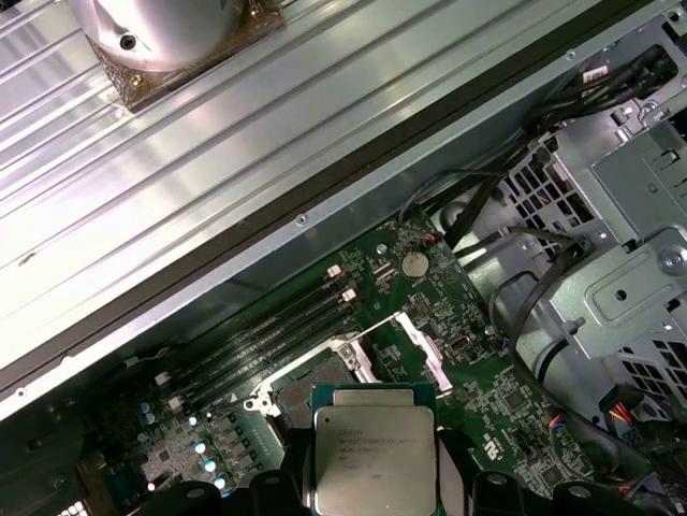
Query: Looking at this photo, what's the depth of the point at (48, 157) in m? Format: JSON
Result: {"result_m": 0.376}
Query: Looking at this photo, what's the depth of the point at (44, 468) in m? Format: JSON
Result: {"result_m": 0.242}
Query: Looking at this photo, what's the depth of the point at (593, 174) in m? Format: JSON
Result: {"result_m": 0.247}
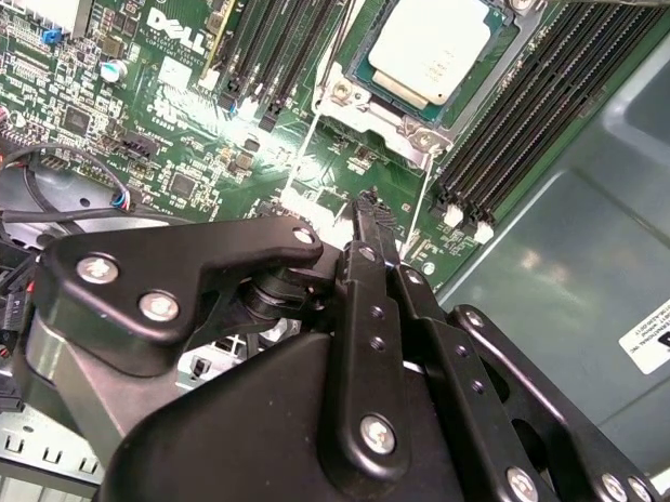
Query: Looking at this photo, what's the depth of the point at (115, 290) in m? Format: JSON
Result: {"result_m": 0.068}
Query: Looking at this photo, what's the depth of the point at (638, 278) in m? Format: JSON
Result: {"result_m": 0.155}
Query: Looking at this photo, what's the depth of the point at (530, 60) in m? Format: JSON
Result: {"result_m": 0.195}
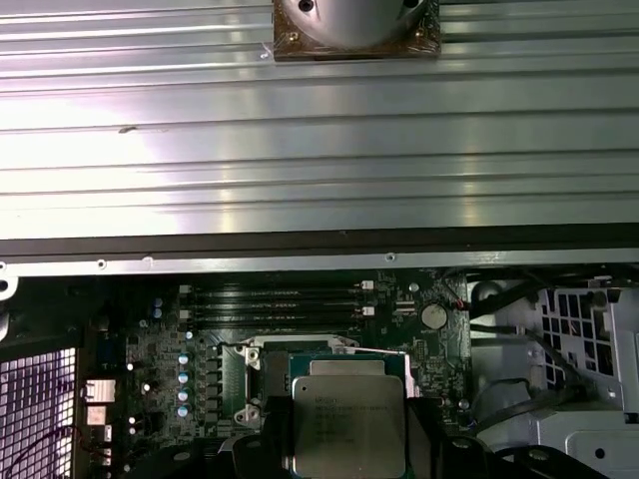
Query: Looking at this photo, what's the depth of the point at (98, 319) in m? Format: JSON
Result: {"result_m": 0.308}
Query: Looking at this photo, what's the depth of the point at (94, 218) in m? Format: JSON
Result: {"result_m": 0.375}
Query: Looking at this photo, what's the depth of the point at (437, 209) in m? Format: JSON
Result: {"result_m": 0.363}
